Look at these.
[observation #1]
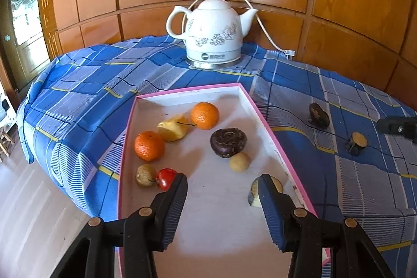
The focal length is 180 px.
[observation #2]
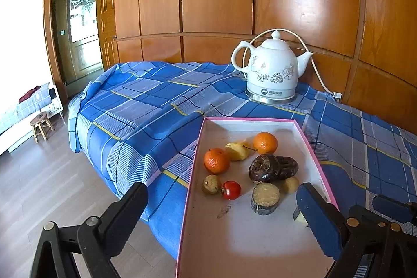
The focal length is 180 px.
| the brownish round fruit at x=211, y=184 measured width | 0.024 metres |
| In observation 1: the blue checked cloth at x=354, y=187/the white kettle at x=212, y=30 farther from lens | the white kettle |
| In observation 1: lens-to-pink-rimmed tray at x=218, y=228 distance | 0.162 metres |
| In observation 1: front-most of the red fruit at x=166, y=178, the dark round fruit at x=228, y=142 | the red fruit |
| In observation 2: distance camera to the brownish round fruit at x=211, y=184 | 0.224 metres |
